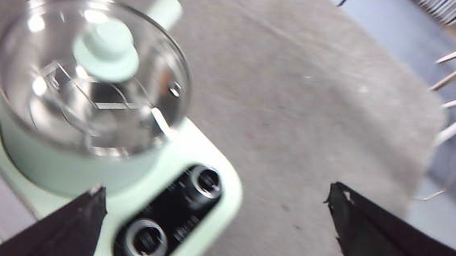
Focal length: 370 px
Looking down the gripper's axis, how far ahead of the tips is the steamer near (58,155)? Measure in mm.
About 132 mm

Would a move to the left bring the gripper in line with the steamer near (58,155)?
Yes

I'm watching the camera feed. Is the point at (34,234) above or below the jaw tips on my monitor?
Below

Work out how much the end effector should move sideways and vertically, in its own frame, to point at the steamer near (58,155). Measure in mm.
116 mm to the left / 55 mm down

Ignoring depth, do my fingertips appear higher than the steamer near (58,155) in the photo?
No

